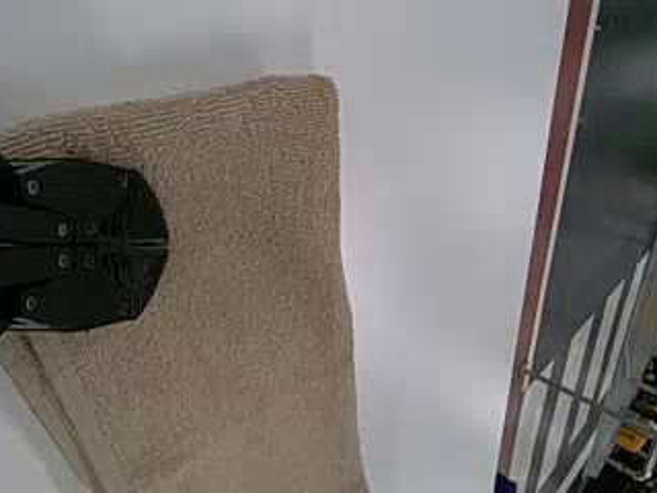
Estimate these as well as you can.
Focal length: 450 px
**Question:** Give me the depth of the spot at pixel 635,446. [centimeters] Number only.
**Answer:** 673.6

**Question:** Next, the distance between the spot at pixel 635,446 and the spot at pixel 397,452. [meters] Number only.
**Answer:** 8.228

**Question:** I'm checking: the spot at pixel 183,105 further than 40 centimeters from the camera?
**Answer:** No.

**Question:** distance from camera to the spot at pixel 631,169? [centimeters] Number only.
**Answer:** 389.2

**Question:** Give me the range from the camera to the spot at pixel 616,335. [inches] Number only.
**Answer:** 206.5

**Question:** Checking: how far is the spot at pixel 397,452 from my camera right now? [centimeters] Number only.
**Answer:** 45.6

